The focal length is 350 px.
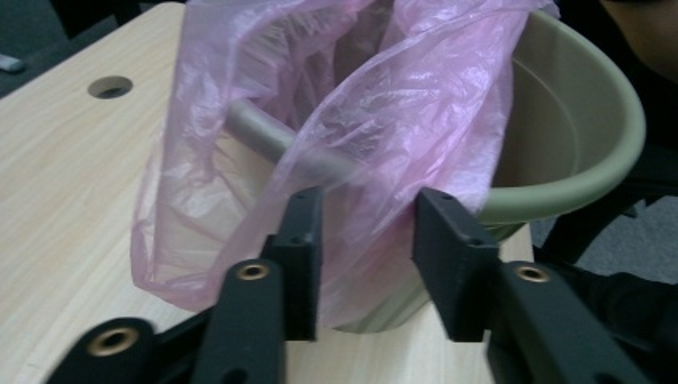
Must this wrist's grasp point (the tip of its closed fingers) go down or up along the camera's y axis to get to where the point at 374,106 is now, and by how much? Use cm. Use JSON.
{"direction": "up", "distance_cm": 3.2}

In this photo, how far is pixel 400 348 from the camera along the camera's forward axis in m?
0.27

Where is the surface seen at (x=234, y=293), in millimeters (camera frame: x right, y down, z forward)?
(-18, 18, 60)

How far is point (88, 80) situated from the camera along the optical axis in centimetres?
42.8

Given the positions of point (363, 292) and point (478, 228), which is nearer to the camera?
point (478, 228)

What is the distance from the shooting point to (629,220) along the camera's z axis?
1.29m

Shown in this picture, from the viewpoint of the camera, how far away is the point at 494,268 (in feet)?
0.23

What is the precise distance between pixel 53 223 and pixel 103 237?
0.154 feet

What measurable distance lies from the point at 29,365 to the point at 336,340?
207 mm

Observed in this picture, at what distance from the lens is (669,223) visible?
4.266 feet

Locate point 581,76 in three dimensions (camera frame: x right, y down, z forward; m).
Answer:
(0.139, -0.066, 0.195)

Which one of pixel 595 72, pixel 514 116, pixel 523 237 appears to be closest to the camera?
pixel 595 72

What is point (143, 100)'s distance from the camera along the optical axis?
41.6cm

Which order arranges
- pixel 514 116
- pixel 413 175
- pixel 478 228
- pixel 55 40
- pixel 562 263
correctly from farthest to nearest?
pixel 55 40
pixel 562 263
pixel 514 116
pixel 413 175
pixel 478 228

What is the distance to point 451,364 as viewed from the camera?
0.26m

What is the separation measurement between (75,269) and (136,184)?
9.3cm

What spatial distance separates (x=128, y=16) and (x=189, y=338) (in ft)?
5.86

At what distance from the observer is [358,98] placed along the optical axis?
0.347 feet

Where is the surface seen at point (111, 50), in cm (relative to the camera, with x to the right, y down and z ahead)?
(-31.4, -19.5, 47.6)

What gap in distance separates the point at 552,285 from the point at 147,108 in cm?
44.9

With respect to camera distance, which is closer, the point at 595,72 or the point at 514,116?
the point at 595,72

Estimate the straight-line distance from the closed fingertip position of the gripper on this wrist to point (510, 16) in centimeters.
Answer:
9.7

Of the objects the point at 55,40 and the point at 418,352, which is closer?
the point at 418,352

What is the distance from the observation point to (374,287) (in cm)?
12.1

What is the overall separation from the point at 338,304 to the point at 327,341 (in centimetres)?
16.0

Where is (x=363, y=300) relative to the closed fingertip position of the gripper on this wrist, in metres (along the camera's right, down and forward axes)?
(-0.001, 0.033, 0.014)

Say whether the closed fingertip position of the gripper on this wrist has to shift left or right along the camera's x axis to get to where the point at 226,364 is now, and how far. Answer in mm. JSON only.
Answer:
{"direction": "left", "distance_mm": 26}
